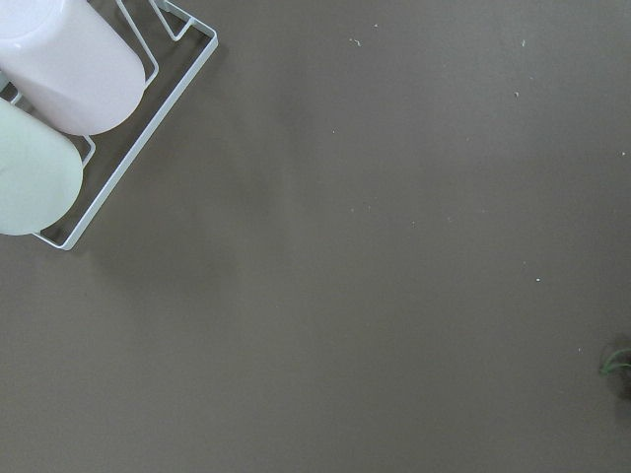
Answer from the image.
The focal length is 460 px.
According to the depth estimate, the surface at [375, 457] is 37.0 centimeters from the camera.
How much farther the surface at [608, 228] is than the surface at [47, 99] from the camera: 15.2 centimeters.
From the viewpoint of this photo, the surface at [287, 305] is 38.2 centimeters away.
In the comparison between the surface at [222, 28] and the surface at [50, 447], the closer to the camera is the surface at [50, 447].
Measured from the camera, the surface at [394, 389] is 38.0 centimeters away.
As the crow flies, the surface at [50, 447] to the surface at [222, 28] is 37.6 centimeters.
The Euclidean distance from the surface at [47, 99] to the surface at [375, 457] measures 34.6 centimeters.
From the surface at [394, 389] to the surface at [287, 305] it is 11.3 centimeters.
